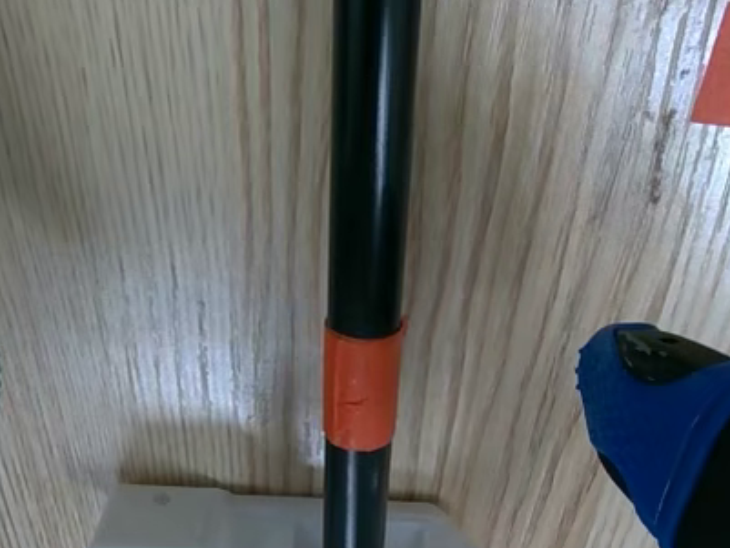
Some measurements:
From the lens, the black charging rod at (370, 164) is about 0.098 meters away.
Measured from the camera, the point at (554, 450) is 0.153 meters away.
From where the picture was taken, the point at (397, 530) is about 0.153 meters away.
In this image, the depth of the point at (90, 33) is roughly 0.113 meters.
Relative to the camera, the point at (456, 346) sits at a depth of 0.141 meters.
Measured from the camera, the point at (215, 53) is 0.114 meters away.
